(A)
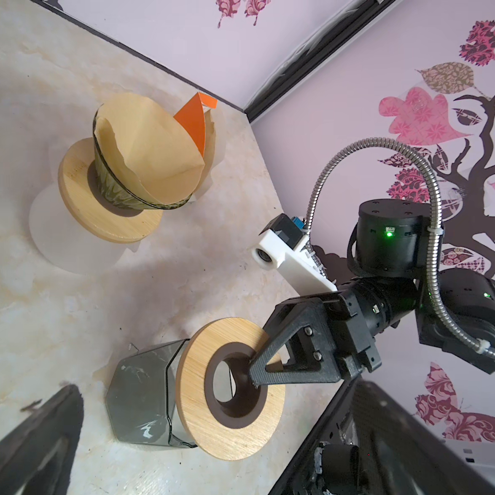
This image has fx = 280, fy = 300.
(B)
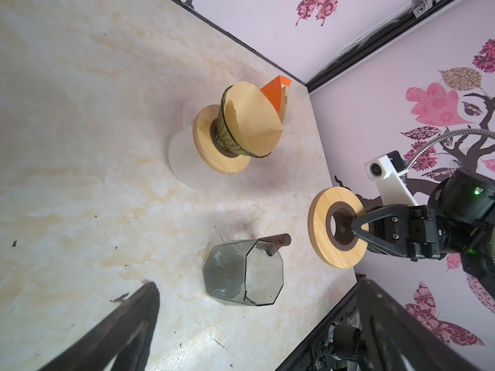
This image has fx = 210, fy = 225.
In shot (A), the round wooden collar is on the left.
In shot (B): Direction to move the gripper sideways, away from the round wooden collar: left.
